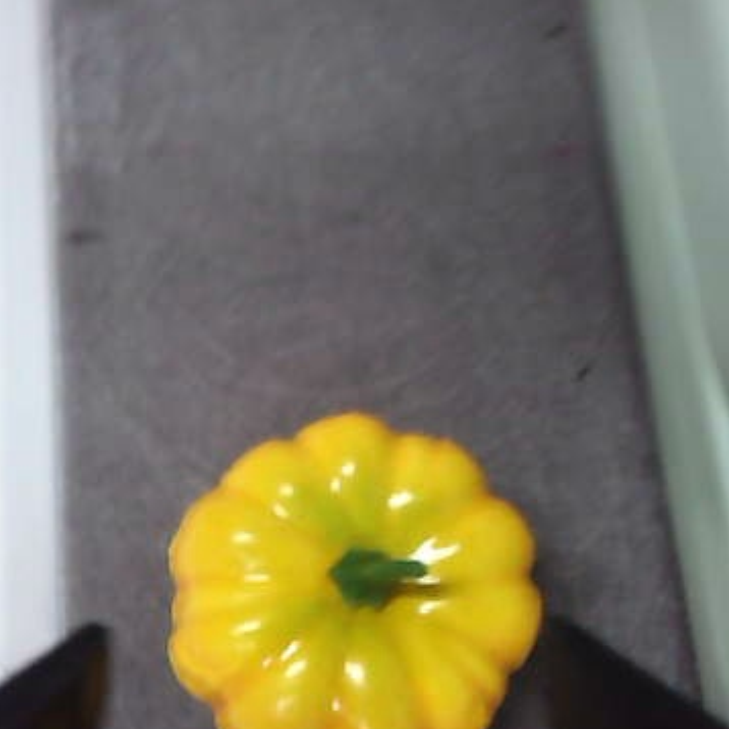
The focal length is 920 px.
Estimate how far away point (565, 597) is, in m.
0.240
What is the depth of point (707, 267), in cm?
19.6
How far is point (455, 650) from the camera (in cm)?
18.4
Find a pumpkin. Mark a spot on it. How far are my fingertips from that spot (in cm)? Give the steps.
Where the fingertips would meet: at (333, 651), depth ≈ 12.3 cm
Pumpkin: at (355, 597), depth ≈ 18.2 cm
Forward = object depth − fingertip depth = 18.2 − 12.3 = 5.9 cm
Right of the fingertips ≈ 0.5 cm
Down from the fingertips ≈ 0.4 cm
Total distance = √(forward² + right² + down²) = √(5.9² + 0.5² + 0.4²) = 5.9 cm
